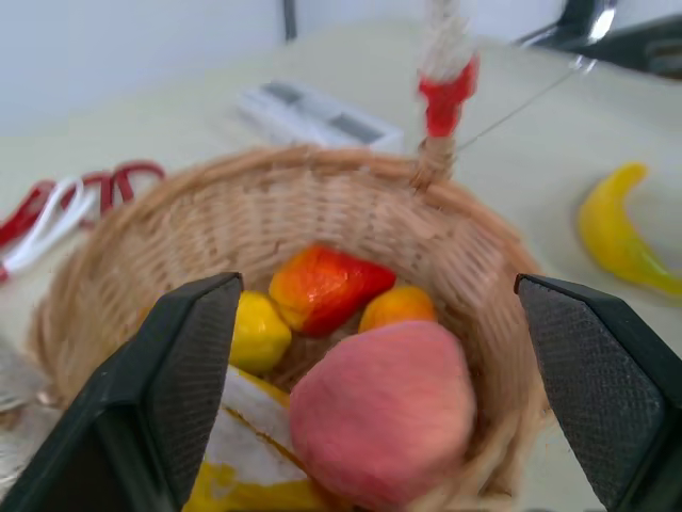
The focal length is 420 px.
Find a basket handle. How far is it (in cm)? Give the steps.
Pixel: (449, 69)
Edge pixels: (420, 92), (471, 95)
Apparent size = sqrt((471 - 420)**2 + (95 - 92)**2) = 51 px
True size ~ 2.1 cm
Distance from the camera = focal length * true size / apparent size = 420 * 2.1 / 51 = 17.3 cm
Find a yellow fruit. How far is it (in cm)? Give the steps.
Pixel: (403, 303)
Edge pixels: (365, 312), (431, 301)
Apparent size = sqrt((431 - 365)**2 + (312 - 301)**2) = 67 px
True size ~ 3.5 cm
Distance from the camera = focal length * true size / apparent size = 420 * 3.5 / 67 = 21.9 cm
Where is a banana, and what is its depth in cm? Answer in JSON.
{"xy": [612, 240], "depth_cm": 29.3}
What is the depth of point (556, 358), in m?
0.086
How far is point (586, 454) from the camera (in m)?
0.075
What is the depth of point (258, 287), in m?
0.270
